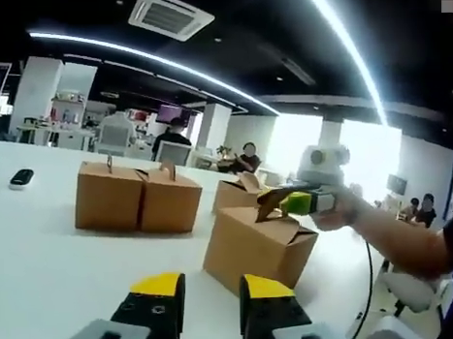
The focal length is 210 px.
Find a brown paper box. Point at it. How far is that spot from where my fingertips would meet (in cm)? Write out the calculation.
Where the fingertips would meet: pixel (203, 261), depth ≈ 12.4 cm
Brown paper box: pixel (171, 197), depth ≈ 31.2 cm
Ahead = object depth − fingertip depth = 31.2 − 12.4 = 18.8 cm
Right of the fingertips ≈ -5.3 cm
Down from the fingertips ≈ -2.8 cm
Straight-line distance = √(ahead² + right² + down²) = √(18.8² + (-5.3)² + (-2.8)²) = 19.7 cm
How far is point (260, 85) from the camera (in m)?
4.09
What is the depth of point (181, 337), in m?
0.13
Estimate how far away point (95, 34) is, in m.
2.45
